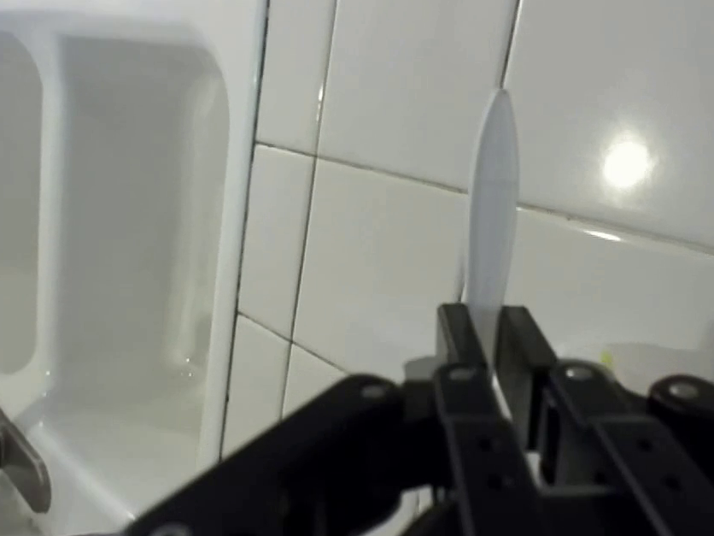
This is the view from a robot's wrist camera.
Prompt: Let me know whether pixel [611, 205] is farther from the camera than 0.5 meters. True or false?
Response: False

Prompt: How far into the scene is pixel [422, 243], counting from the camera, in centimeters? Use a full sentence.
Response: Relative to the camera, pixel [422, 243] sits at a depth of 30.8 centimeters.

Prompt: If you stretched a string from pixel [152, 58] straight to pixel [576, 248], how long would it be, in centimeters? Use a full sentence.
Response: The Euclidean distance from pixel [152, 58] to pixel [576, 248] measures 56.7 centimeters.

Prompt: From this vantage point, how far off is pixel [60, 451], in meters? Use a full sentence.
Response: Along the camera's viewing axis, pixel [60, 451] is 0.690 meters out.

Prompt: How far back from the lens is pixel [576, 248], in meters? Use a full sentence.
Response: Pixel [576, 248] sits 0.252 meters from the camera.

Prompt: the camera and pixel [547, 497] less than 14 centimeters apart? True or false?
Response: True

